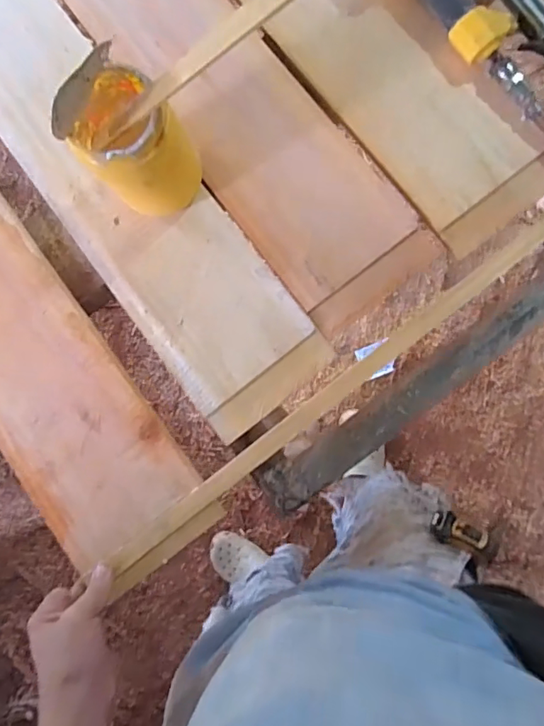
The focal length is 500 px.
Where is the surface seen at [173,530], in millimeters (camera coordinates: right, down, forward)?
(-102, 170, 542)

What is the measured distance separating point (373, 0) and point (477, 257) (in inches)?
12.04

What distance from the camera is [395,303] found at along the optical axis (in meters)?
0.528

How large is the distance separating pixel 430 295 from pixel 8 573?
1359 millimetres

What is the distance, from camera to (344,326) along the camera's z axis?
532 mm

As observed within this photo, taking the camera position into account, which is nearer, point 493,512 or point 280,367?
point 280,367

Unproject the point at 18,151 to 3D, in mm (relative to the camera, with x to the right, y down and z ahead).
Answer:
(-293, -246, 560)

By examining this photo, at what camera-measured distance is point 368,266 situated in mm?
531

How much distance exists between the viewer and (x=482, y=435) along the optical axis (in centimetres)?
130.4

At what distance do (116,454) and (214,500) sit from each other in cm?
11.4

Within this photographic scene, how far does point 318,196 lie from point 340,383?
20.4 centimetres

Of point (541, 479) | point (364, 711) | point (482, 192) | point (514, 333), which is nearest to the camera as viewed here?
point (364, 711)

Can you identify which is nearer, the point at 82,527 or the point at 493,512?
the point at 82,527

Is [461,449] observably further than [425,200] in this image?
Yes

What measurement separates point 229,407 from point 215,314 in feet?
0.330

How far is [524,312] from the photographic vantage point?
578mm

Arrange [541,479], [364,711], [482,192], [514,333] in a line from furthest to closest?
[541,479] > [514,333] > [482,192] > [364,711]

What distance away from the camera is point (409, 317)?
0.529 m

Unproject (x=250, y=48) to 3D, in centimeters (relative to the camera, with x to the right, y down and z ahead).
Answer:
(-2.5, -35.8, 54.0)

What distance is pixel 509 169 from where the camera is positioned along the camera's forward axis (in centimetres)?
51.8

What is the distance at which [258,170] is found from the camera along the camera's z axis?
1.778 feet

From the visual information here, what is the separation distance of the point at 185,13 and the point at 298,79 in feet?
0.512

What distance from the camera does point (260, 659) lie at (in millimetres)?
403
